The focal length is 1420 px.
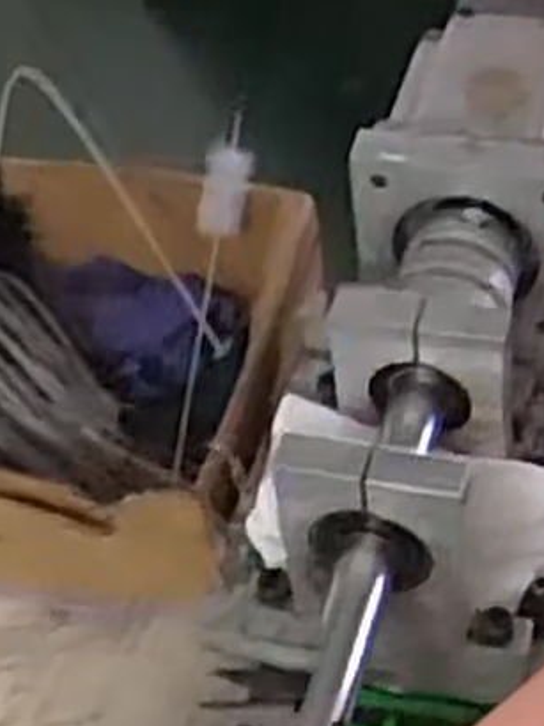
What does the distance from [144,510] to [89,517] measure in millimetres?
25

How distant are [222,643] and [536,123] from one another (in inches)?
8.90

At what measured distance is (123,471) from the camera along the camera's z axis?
2.049 feet

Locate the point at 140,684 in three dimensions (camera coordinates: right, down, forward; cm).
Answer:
(-5.5, 13.5, 58.8)

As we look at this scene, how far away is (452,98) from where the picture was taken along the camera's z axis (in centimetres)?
55.7

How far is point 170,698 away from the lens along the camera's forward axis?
0.58 m

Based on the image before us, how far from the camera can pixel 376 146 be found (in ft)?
1.74

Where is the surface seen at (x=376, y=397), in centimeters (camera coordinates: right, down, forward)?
(3.7, 1.2, 50.0)

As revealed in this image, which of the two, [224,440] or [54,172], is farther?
[54,172]

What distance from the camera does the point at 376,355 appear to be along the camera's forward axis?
487mm

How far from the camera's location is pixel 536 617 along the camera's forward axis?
48.7 centimetres

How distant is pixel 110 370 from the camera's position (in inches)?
26.10

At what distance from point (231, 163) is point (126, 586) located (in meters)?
0.20

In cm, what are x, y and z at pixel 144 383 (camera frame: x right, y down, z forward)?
(-5.9, 1.0, 66.4)

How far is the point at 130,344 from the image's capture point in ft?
2.20

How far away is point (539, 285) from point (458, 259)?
48mm

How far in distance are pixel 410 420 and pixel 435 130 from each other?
0.11m

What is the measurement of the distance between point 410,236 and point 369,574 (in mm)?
146

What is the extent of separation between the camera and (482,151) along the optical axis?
0.52 meters
